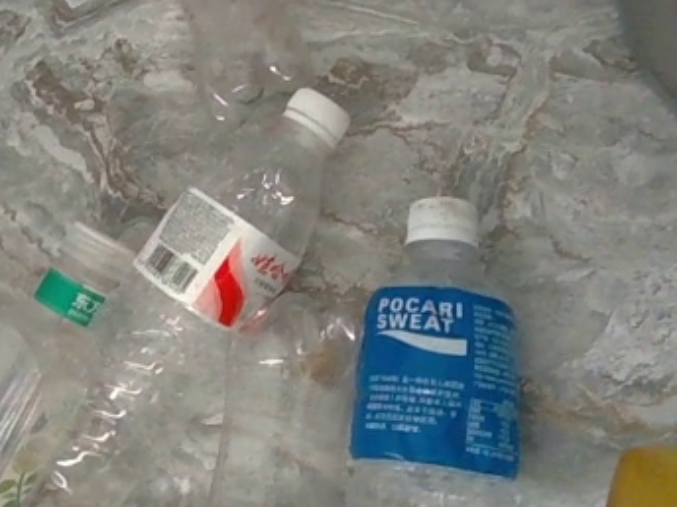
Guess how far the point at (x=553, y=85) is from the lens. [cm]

Roughly 39 cm from the viewpoint.

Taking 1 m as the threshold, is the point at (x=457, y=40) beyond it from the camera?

nope

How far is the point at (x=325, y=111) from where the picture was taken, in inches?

I'd estimate 15 in.

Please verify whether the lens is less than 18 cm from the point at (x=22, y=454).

nope

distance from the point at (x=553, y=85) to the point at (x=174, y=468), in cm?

approx 27 cm

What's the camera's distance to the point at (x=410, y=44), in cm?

Approximately 42 cm.

